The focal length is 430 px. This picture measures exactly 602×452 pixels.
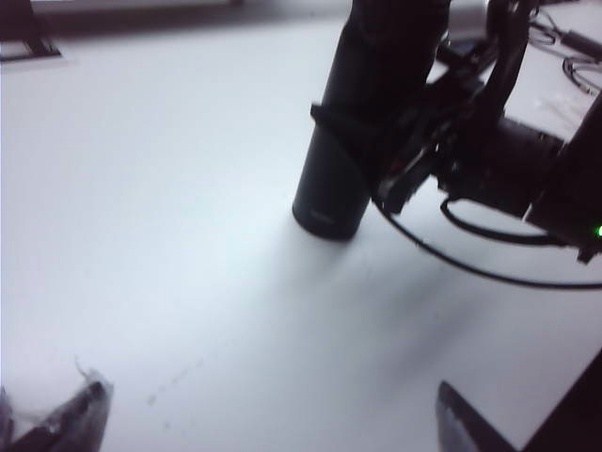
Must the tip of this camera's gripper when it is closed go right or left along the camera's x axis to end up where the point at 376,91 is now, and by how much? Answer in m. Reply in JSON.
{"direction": "right", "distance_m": 0.051}

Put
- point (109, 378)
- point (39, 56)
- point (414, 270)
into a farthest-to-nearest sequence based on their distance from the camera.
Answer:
1. point (39, 56)
2. point (414, 270)
3. point (109, 378)

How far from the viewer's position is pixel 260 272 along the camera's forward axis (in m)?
0.33

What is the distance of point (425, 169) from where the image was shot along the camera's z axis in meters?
0.27

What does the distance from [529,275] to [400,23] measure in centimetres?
27.5

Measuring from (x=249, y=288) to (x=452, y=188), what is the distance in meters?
0.16

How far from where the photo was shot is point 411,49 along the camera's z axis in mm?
249

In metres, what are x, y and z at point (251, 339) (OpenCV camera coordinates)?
(-0.039, 0.077, 0.293)

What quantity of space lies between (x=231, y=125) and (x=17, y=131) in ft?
0.64

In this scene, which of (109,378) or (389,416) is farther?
(389,416)

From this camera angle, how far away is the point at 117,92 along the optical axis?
450 millimetres

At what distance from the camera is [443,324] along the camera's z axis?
13.37 inches

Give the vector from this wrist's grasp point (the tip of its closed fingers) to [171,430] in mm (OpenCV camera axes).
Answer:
(-69, 78, 150)

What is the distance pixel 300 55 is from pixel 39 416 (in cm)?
52.7

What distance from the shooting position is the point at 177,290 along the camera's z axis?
1.007 feet

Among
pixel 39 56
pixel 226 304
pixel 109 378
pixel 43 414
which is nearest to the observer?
pixel 43 414

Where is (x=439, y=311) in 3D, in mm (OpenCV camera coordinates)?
(106, 68, 348)

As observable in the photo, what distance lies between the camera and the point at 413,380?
0.30m

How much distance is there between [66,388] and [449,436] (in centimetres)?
23.9

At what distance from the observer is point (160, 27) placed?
0.57 metres

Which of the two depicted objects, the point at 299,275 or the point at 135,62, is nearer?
the point at 299,275

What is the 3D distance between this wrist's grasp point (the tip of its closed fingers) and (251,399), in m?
0.19

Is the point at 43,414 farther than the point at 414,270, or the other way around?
the point at 414,270

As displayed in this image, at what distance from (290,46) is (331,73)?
0.37 meters

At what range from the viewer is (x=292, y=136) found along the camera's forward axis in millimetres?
468

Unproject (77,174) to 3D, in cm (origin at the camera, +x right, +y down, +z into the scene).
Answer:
(-19.4, -4.4, 36.1)

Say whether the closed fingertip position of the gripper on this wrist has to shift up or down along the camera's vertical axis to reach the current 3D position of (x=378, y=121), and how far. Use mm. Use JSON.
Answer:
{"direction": "up", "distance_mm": 106}
